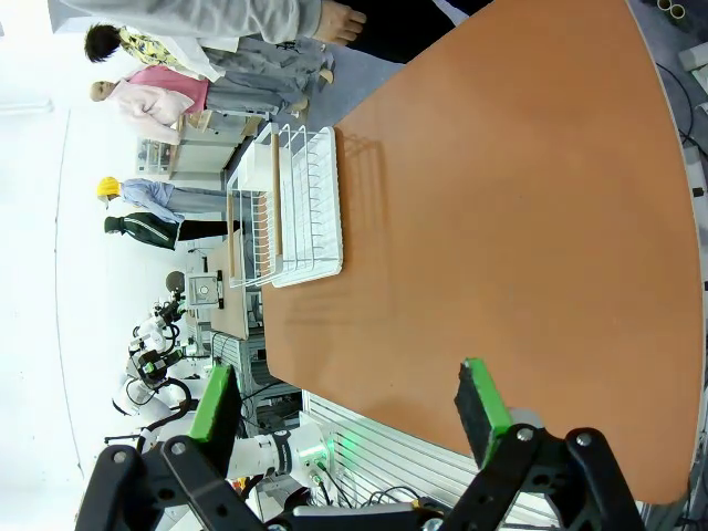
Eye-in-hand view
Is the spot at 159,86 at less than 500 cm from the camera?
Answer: Yes.
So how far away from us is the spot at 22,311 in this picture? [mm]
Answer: Roughly 3525 mm.
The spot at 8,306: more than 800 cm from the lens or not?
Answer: No.
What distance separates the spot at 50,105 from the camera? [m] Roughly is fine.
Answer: Roughly 3.81 m.
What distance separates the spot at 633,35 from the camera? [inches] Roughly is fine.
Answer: Roughly 11 in.
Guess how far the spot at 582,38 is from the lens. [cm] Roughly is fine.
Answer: Roughly 33 cm.
